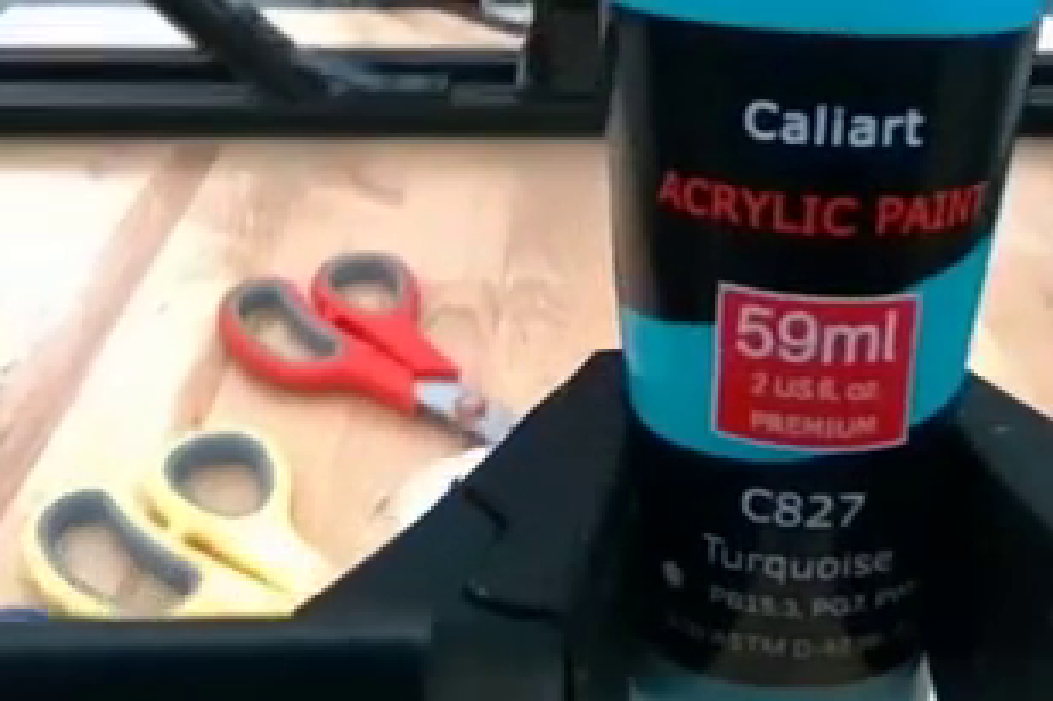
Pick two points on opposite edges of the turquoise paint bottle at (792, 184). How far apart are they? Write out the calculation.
Physical size ~ 2.7 cm
Edge pixels: (613, 184), (1000, 184)
Apparent size = 1000 - 613 = 387 px
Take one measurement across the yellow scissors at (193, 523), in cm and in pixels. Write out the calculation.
Physical size ~ 7.2 cm
Edge pixels: (28, 529), (287, 521)
Apparent size = sqrt((287 - 28)**2 + (529 - 521)**2) = 259 px
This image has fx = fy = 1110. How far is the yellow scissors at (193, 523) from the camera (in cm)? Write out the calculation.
Distance = focal length * physical size / apparent size = 1110 * 7.2 / 259 = 30.9 cm
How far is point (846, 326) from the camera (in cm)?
7.6
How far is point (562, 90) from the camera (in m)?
0.553
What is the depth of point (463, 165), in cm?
52.7
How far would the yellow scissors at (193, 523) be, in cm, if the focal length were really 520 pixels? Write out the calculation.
Distance = focal length * physical size / apparent size = 520 * 7.2 / 259 = 14.5 cm
